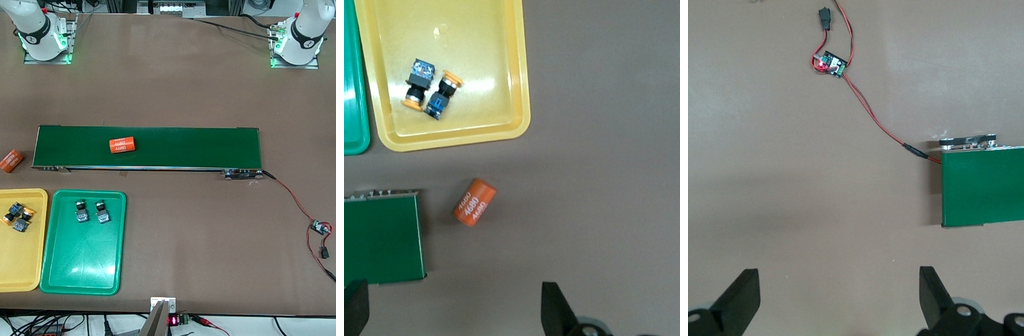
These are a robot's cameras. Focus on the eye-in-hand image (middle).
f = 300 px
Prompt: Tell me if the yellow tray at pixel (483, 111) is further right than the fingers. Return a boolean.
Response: true

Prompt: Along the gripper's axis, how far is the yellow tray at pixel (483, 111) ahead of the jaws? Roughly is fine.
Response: approx. 15 in

